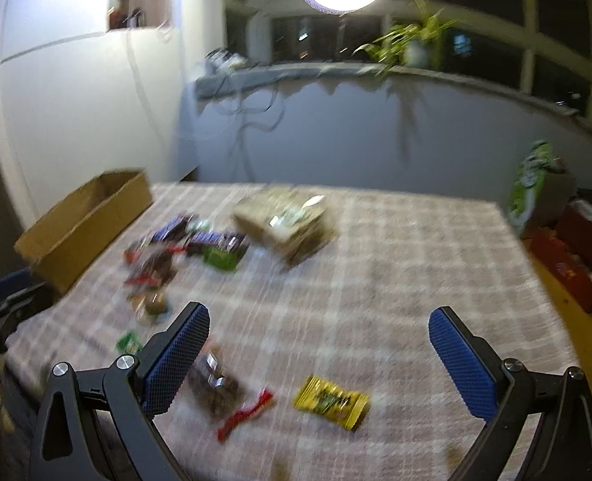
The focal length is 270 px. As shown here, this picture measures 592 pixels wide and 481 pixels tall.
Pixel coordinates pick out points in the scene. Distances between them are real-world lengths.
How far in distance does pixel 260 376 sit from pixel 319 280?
11.7 cm

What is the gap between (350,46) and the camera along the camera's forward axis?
3.748 feet

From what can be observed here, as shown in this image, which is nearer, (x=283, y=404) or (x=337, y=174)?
(x=283, y=404)

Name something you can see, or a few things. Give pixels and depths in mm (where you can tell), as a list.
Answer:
- yellow packet (331, 401): 161 mm
- dark clear-wrapped snack (213, 383)

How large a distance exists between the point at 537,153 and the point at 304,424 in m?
0.885

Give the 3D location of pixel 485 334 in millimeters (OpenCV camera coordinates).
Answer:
(170, 89, 187)

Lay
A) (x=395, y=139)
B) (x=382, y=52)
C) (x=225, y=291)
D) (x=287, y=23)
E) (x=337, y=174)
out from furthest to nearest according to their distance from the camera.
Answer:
(x=287, y=23) > (x=337, y=174) > (x=395, y=139) > (x=382, y=52) > (x=225, y=291)

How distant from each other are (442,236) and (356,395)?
0.236m

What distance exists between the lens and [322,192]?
1.373 ft

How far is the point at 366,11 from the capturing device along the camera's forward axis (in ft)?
3.221

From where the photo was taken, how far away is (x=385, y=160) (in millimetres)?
745

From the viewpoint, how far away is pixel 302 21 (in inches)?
43.27

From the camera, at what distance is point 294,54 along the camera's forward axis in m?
1.249

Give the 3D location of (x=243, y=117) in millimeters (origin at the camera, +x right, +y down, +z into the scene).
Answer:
(-173, -385, 771)

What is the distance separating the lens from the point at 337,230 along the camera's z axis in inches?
13.22

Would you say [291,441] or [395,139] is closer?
[291,441]

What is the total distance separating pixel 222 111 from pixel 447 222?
2.446 feet

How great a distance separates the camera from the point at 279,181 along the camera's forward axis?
87.6 centimetres
